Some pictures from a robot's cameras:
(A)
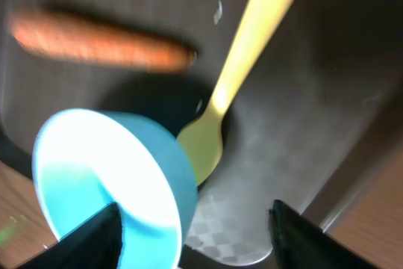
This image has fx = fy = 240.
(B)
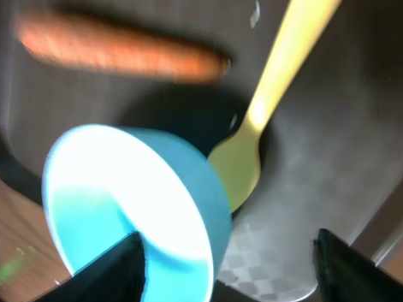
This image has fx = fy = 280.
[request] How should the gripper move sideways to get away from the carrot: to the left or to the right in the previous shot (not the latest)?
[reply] right
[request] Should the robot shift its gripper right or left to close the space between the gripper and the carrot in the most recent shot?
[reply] left
